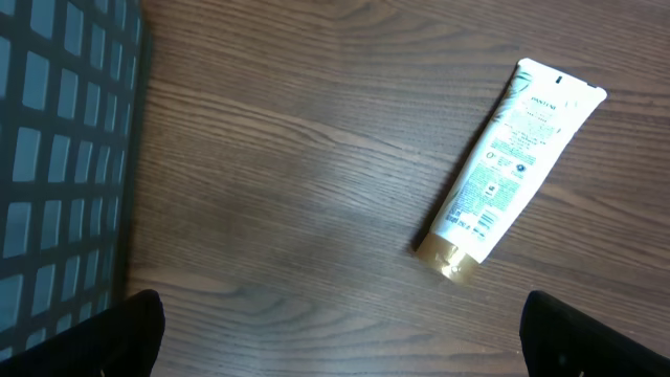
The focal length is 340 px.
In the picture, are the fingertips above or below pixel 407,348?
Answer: above
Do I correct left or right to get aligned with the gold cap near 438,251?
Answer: right
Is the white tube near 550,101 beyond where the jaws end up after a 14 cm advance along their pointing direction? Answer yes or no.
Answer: yes
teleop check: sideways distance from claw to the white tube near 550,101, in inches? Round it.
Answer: 7 in to the right
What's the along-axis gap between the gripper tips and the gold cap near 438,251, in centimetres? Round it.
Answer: 15 cm
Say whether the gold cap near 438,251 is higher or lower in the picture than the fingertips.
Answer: higher
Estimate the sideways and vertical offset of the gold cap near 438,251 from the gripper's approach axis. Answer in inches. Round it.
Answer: 3 in to the right and 4 in down
